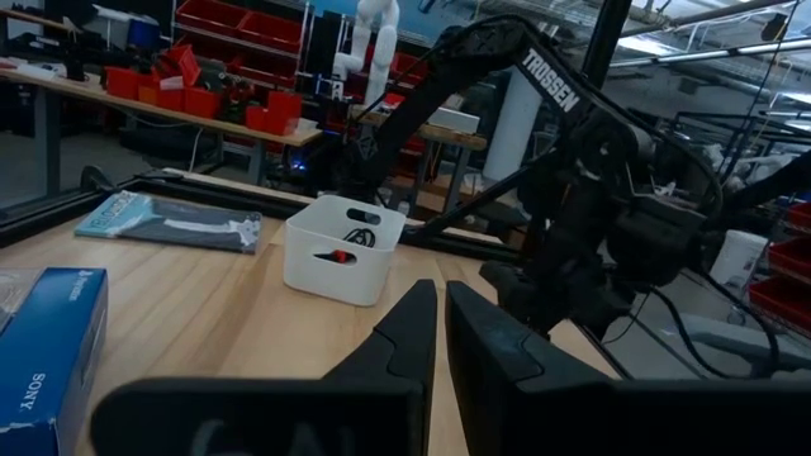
Would moving the gripper 90 cm in its pointing direction leave it still before the white bin @ <350, 283>? Reply YES or NO.
=> NO
How big is the sideways gap from the hand to the white bin @ <350, 283>, and which way? Use cm. Answer in a sentence.
=> The lateral move that lines the hand up with the white bin @ <350, 283> is 8.5 cm left.
